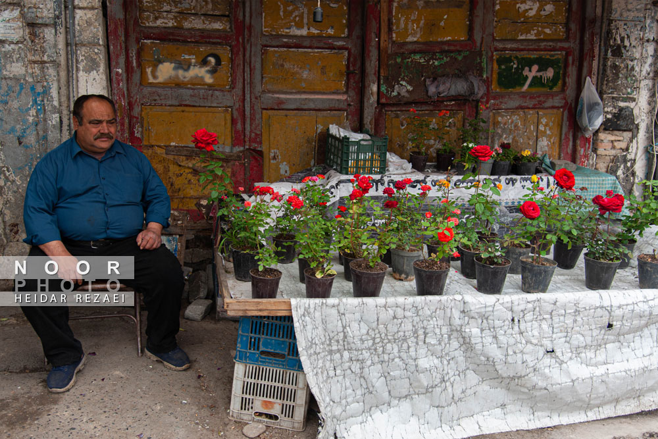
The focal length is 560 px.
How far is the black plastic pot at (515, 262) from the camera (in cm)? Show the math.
Edge pixels: (518, 247), (518, 274)
Real span ≈ 15.4 cm
Apparent span = 274 - 247 = 27 px
Depth = focal length · real span / apparent span = 560 · 15.4 / 27 = 319.4 cm
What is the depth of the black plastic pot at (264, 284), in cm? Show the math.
Edge pixels: (250, 274), (282, 274)
Real span ≈ 15.1 cm
Apparent span = 282 - 250 = 32 px
Depth = focal length · real span / apparent span = 560 · 15.1 / 32 = 264.2 cm
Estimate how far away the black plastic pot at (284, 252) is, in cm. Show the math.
Edge pixels: (284, 239), (284, 263)
Real span ≈ 14.0 cm
Apparent span = 263 - 239 = 24 px
Depth = focal length · real span / apparent span = 560 · 14.0 / 24 = 326.7 cm
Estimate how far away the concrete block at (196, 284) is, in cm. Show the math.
Edge pixels: (197, 271), (197, 299)
Real span ≈ 22.4 cm
Apparent span = 299 - 271 = 28 px
Depth = focal length · real span / apparent span = 560 · 22.4 / 28 = 448.0 cm
